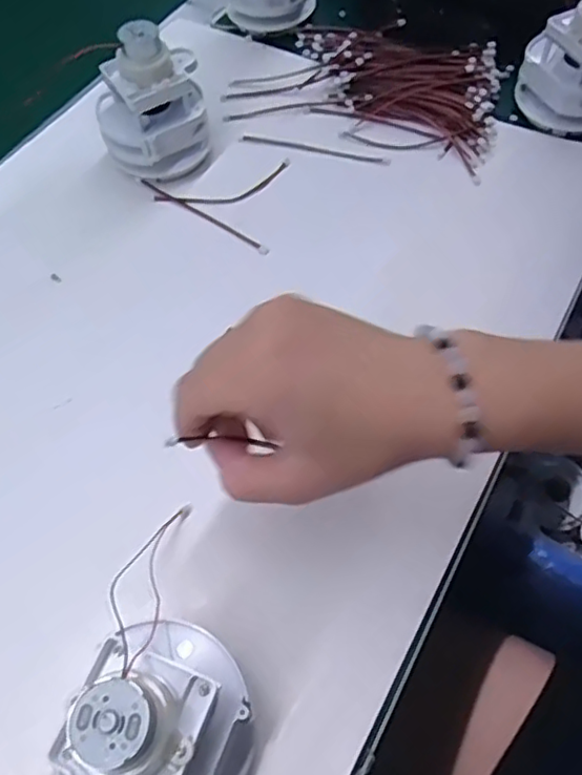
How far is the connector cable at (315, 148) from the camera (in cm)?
42.7
